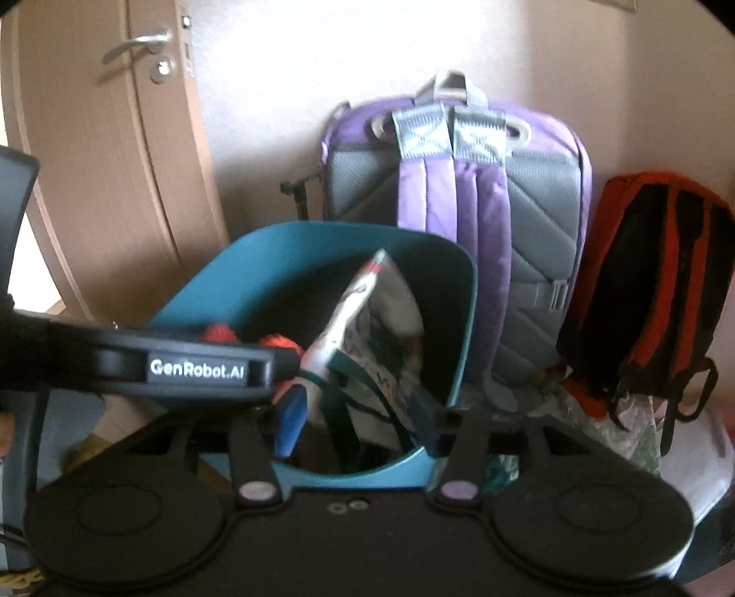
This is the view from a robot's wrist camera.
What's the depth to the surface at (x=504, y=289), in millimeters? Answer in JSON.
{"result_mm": 328}
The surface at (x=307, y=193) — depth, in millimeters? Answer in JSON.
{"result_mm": 558}
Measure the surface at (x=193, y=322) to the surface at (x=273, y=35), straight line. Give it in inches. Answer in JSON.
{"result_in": 20.6}
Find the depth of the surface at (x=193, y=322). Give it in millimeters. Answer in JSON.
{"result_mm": 270}
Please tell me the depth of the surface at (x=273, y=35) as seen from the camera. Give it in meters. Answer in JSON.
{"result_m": 0.434}
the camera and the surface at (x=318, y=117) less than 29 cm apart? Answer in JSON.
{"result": false}
